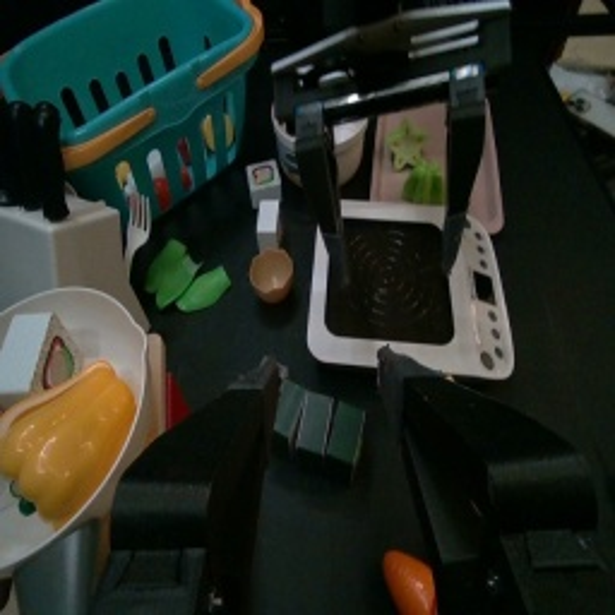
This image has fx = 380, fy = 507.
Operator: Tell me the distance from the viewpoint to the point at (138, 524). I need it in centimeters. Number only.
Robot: 7.0
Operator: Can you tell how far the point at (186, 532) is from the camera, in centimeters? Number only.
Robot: 7.0
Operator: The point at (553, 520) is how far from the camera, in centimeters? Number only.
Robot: 7.0
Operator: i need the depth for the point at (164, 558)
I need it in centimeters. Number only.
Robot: 7.0
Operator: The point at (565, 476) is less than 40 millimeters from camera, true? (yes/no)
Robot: no
